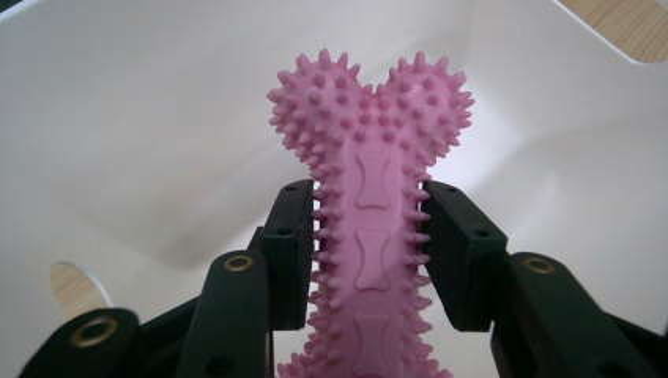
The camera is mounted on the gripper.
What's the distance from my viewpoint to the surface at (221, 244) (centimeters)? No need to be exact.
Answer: Maybe 22 cm.
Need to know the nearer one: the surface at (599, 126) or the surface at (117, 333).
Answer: The surface at (117, 333), by the look of it.
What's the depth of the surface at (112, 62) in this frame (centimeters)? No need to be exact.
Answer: Approximately 12 cm.
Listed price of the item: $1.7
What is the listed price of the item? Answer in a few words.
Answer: $1.7
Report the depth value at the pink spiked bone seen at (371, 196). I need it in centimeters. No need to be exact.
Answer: I'd estimate 8 cm.
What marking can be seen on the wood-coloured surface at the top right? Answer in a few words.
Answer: Wood grain lines
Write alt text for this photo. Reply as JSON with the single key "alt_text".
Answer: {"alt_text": "A pink spiky bone-shaped toy between the dark jaws of a gripper, with a white bin behind it."}
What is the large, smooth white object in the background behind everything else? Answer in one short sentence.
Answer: It is a white plastic bin or tub.
